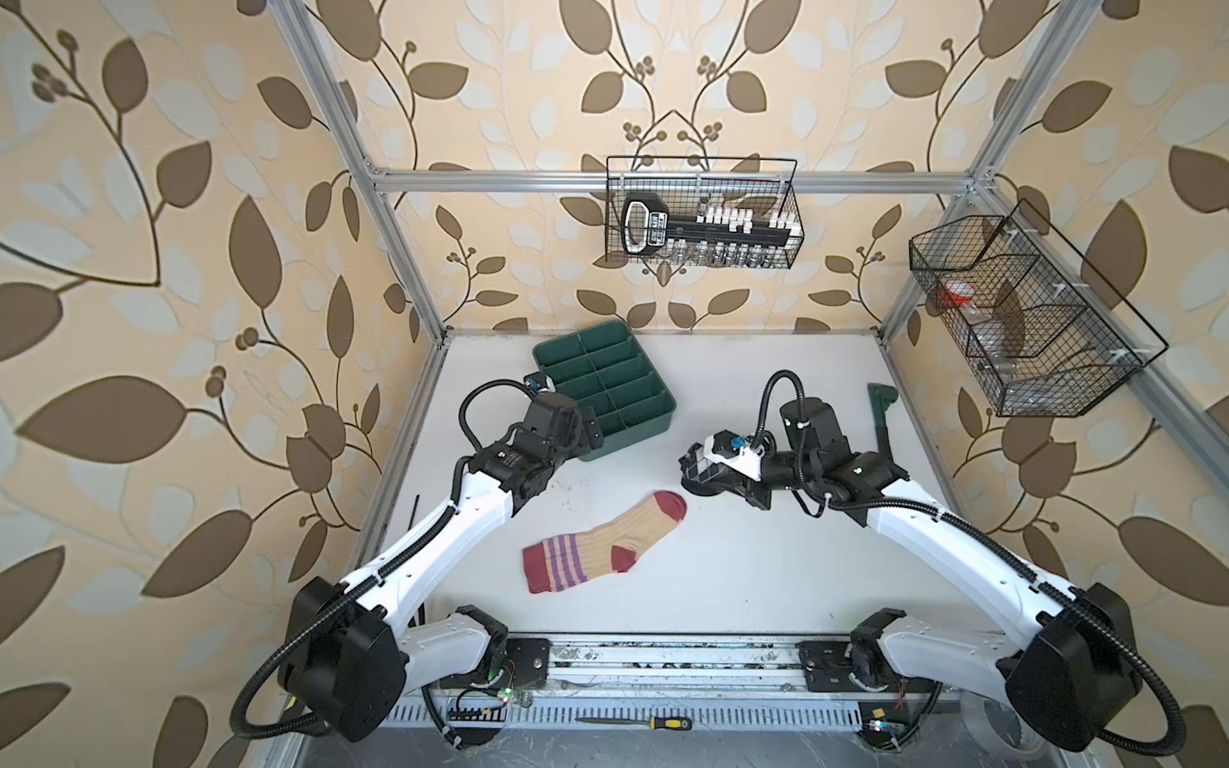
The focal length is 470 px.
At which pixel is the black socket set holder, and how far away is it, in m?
(648, 227), 0.851 m
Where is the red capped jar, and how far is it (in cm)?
(959, 294), 81.7 cm
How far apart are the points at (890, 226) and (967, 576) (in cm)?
80.5
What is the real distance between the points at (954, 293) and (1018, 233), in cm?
13.7
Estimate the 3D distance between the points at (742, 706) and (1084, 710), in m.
0.451
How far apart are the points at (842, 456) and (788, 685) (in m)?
0.391
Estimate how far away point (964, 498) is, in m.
0.981
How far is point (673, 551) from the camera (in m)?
0.886
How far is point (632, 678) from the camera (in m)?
0.741
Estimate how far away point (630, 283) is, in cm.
115.0
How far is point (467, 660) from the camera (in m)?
0.614
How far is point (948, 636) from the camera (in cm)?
56.1
